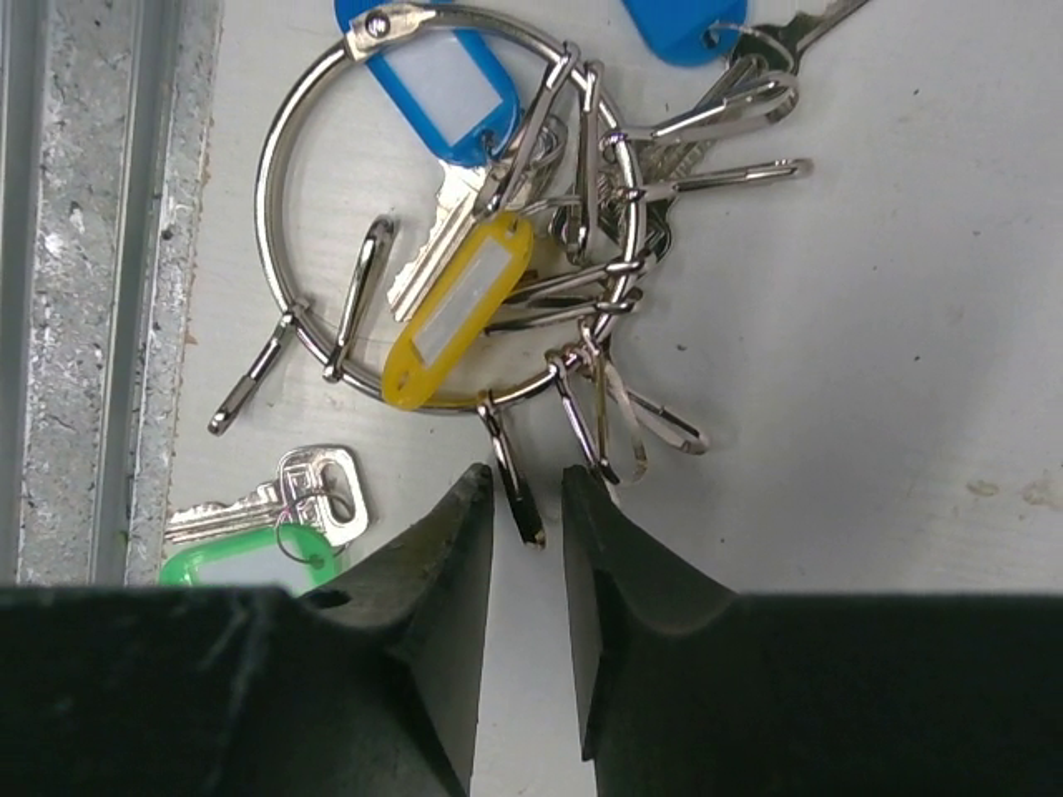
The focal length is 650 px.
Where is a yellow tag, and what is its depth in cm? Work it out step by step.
Position in the image: (489, 264)
Edge pixels: (392, 403), (520, 218)
Size in pixels = sqrt((520 - 392)**2 + (403 - 218)**2) = 225 px
Actual size ~ 4.7 cm
Depth = focal length * actual size / size in pixels = 650 * 4.7 / 225 = 13.6 cm
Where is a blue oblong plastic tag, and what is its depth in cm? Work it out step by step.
Position in the image: (444, 78)
Edge pixels: (416, 40), (497, 150)
Size in pixels = sqrt((497 - 416)**2 + (150 - 40)**2) = 137 px
Actual size ~ 2.8 cm
Depth = focal length * actual size / size in pixels = 650 * 2.8 / 137 = 13.3 cm
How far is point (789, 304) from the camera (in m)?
0.14
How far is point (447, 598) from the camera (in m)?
0.08
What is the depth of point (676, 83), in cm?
13.3
